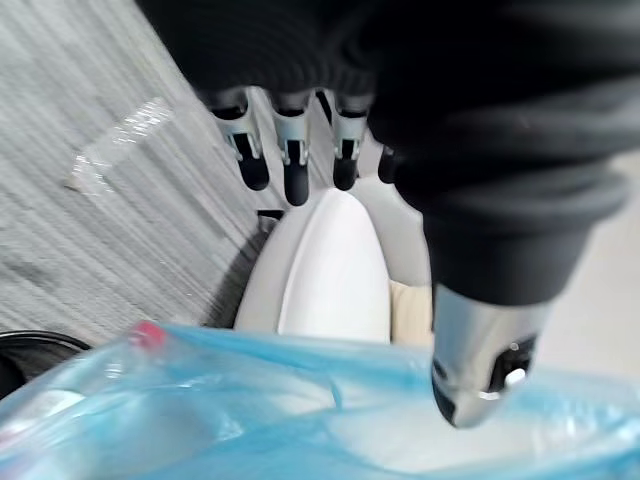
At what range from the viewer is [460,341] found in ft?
0.206

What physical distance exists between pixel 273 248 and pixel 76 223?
0.391 metres

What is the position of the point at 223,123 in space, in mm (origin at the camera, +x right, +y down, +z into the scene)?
(-47, -55, 132)

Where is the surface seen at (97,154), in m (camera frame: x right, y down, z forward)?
(-0.492, -0.198, 0.639)

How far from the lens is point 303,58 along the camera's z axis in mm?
61

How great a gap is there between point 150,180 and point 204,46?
2.613 ft

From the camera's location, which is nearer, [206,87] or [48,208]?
[206,87]

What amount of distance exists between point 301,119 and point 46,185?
2.147 feet

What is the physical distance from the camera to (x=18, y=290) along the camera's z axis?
1.617 feet

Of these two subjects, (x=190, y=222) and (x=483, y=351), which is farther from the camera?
(x=190, y=222)

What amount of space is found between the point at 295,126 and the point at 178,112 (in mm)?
868

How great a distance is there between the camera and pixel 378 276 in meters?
0.947

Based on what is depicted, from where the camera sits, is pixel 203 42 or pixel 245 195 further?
pixel 245 195

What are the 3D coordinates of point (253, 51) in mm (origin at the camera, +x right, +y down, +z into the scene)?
(-16, -41, 63)

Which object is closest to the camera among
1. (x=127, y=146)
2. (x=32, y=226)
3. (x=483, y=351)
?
(x=483, y=351)

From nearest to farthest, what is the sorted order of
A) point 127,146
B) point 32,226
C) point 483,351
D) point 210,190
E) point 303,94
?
point 483,351 → point 303,94 → point 32,226 → point 127,146 → point 210,190

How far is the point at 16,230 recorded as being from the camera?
0.503 metres

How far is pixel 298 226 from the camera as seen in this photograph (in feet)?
2.529

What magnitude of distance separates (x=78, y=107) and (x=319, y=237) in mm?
570

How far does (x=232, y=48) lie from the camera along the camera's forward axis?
63mm

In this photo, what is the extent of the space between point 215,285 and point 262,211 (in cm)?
35.9

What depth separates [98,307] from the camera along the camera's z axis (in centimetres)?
59.7

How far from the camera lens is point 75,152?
0.603 metres
